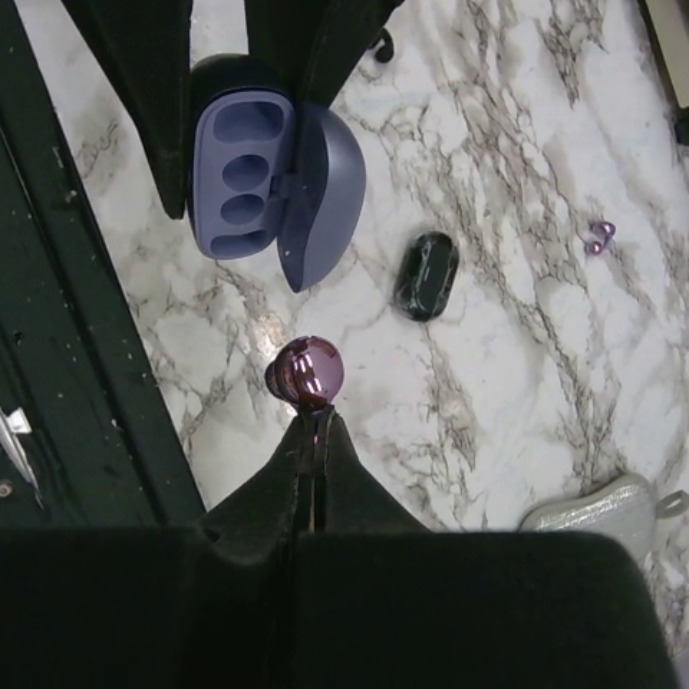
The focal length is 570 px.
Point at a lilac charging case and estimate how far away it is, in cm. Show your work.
Pixel: (279, 172)
Edges: (191, 171), (364, 177)
Span in pixels = √((364 - 191)² + (177 - 171)²) = 173 px
Physical span ≈ 4.7 cm
Depth = focal length × physical span / span in pixels = 570 × 4.7 / 173 = 15.5 cm
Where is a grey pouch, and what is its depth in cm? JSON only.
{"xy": [623, 510], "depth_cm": 50.5}
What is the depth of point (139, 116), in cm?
13.6
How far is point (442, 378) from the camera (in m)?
0.445
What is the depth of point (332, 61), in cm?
13.7
